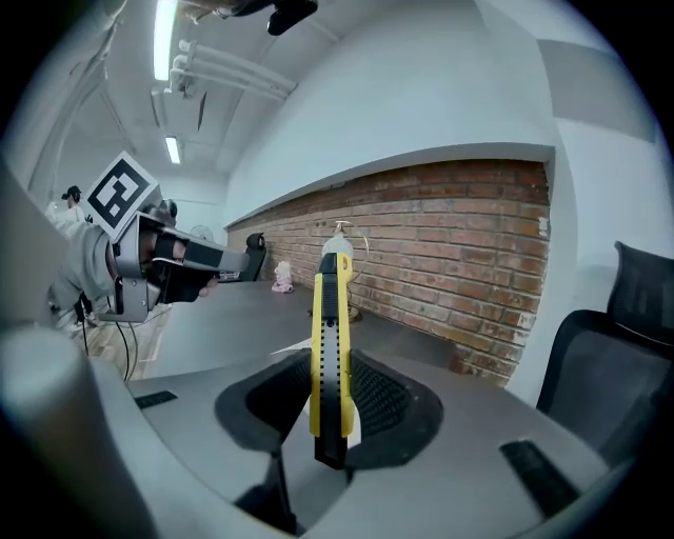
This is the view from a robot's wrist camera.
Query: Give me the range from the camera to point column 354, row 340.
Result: approx. 48.7 cm
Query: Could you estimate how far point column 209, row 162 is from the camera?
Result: approx. 288.3 cm
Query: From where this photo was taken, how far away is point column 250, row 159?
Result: approx. 195.2 cm
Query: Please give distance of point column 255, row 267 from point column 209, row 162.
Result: approx. 384.0 cm
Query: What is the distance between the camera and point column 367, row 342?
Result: approx. 47.9 cm
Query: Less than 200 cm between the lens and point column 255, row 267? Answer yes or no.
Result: yes
